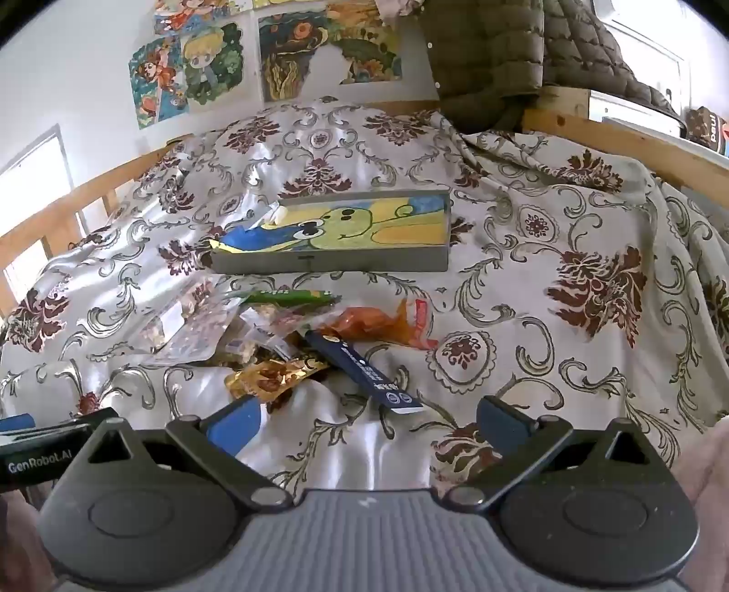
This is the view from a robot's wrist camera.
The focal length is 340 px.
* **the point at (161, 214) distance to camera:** 24 inches
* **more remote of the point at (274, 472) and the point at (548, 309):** the point at (548, 309)
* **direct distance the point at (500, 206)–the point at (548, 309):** 11 inches
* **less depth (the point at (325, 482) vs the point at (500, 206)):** the point at (325, 482)
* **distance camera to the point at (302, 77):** 40 inches
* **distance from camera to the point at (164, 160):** 33 inches
